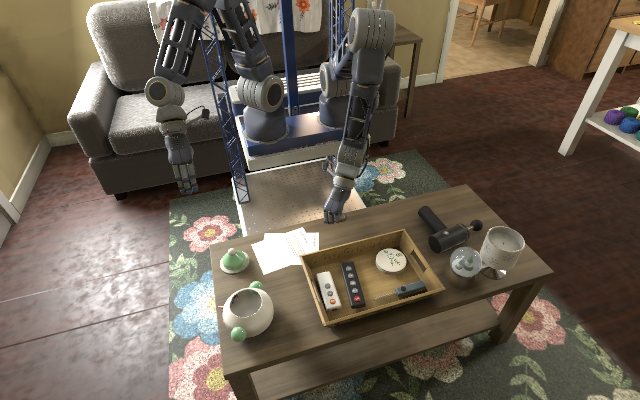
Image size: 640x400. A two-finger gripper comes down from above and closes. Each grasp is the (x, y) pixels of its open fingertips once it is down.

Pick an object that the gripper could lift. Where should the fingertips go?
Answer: [[255, 304], [279, 307]]

